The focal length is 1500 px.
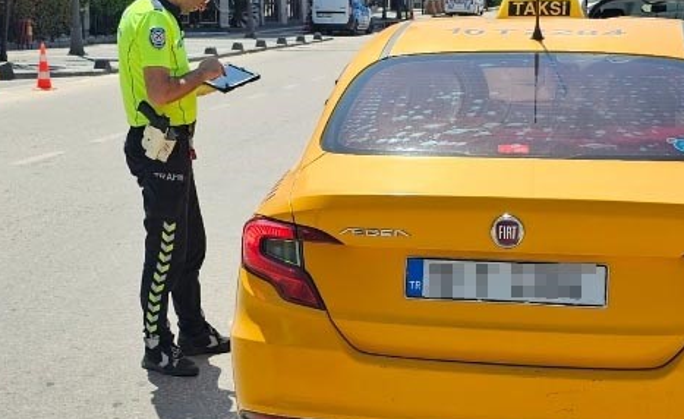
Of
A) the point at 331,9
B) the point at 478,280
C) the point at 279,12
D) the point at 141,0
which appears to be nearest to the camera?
the point at 478,280

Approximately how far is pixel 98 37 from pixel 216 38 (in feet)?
14.8

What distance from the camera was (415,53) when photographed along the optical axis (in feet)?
17.3

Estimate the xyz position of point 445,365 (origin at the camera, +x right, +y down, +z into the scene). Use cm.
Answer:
(28, 43, 415)

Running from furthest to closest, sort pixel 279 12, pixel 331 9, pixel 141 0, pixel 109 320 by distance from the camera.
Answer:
pixel 279 12 > pixel 331 9 > pixel 109 320 > pixel 141 0

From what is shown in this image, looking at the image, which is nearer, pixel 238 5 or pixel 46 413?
pixel 46 413

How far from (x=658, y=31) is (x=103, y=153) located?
32.4ft

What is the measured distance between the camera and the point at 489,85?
503cm

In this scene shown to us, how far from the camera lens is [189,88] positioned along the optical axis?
6.12m

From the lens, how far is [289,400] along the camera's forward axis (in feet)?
14.0

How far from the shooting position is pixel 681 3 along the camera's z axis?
48.4 feet

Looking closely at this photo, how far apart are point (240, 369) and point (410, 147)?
0.88 metres

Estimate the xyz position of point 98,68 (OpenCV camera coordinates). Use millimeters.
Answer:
(-5119, -2978, 31523)

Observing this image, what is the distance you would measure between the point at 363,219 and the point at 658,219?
0.80 metres

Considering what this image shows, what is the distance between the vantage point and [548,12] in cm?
694

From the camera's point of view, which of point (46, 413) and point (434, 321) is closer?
point (434, 321)

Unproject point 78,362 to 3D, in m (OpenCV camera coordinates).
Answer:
(-1.14, 0.66, 6.47)

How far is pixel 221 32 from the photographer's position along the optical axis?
58.9m

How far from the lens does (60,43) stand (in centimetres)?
4506

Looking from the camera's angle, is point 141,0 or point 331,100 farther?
point 141,0

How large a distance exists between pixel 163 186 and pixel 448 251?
232cm

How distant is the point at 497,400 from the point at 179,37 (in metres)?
2.68

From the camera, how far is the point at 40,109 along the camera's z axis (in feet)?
68.1
